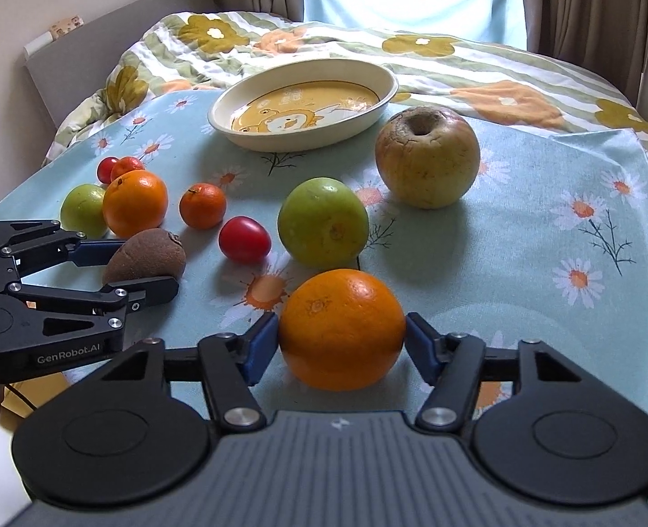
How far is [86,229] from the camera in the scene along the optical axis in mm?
234

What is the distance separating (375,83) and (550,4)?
4.042 ft

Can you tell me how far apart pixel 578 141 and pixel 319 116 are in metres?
0.285

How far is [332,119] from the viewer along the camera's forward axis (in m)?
0.308

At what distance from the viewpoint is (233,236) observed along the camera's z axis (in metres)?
0.204

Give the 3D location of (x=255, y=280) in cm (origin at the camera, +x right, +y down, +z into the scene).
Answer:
(-4.3, 1.1, 20.7)

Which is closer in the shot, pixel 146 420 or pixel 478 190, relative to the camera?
pixel 146 420

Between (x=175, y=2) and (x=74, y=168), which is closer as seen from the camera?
(x=74, y=168)

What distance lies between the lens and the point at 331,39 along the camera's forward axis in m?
1.009

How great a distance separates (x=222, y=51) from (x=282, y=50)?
0.797 ft

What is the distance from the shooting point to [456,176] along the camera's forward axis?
183mm

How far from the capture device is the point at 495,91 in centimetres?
66.9

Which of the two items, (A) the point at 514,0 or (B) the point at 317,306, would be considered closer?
(B) the point at 317,306

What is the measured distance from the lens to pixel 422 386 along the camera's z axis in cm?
15.1

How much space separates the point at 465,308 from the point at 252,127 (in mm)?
270

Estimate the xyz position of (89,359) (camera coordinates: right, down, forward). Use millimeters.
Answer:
(-103, 44, 116)

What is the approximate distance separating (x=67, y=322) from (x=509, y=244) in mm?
251

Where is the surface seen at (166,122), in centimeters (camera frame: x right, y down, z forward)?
(-22.0, -19.1, 39.8)

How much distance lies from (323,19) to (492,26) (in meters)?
0.852

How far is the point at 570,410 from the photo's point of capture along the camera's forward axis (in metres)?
0.050

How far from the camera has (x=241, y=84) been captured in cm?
35.0

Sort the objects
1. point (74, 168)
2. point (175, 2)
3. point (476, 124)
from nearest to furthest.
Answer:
point (476, 124) < point (74, 168) < point (175, 2)

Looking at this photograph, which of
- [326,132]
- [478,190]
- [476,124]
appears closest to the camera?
[478,190]
